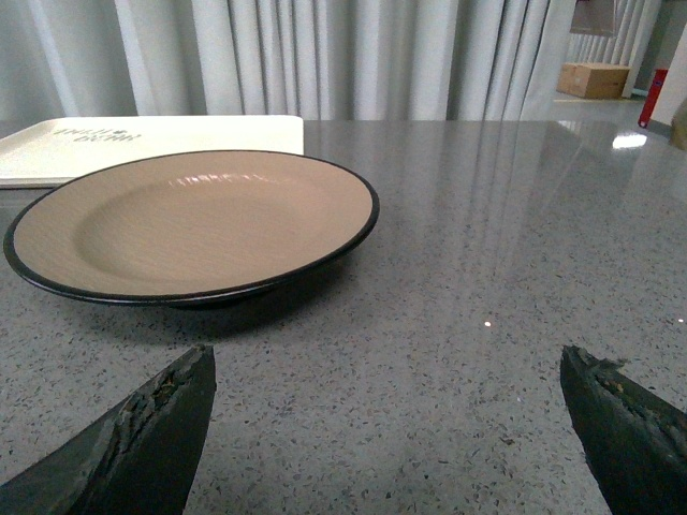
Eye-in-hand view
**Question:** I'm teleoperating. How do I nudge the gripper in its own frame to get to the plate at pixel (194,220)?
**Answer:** left: 12.0 cm, down: 6.3 cm, forward: 21.7 cm

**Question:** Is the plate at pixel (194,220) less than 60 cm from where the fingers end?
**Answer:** yes

